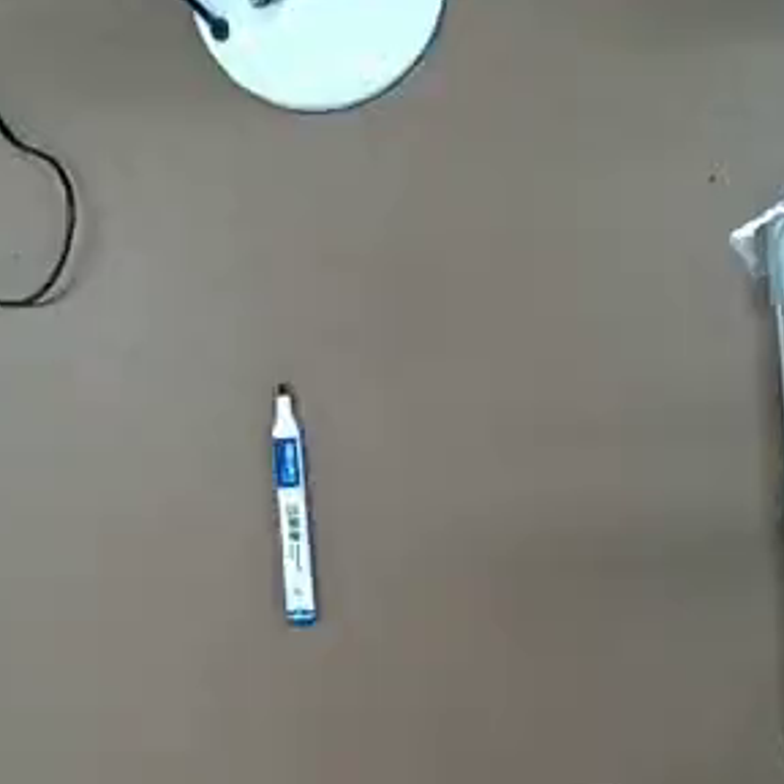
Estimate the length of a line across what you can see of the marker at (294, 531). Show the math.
Physical size ~ 13.5 cm
Endpoints: (283, 385), (302, 623)
Size in the image = sqrt((302 - 283)**2 + (623 - 385)**2) = 239 px
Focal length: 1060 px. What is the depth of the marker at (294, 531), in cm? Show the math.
Distance = focal length * physical size / size in the image = 1060 * 13.5 / 239 = 59.9 cm
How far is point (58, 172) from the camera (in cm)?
59.6
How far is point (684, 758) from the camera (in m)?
0.604
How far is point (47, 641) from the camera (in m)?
0.620
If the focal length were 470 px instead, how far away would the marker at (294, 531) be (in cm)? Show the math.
Distance = focal length * physical size / size in the image = 470 * 13.5 / 239 = 26.5 cm
